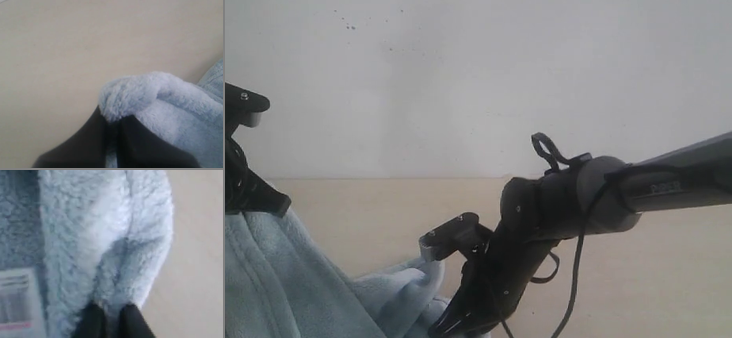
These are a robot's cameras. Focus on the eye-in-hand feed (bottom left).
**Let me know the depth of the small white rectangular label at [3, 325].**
The camera is 5.0 inches from the small white rectangular label at [3, 325].

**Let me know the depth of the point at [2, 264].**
The camera is 4.9 inches from the point at [2, 264].

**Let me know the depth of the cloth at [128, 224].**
The camera is 4.7 inches from the cloth at [128, 224].

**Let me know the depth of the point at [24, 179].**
The camera is 4.8 inches from the point at [24, 179].

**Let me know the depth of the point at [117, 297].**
The camera is 4.6 inches from the point at [117, 297].

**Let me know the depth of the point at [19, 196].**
The camera is 4.8 inches from the point at [19, 196].

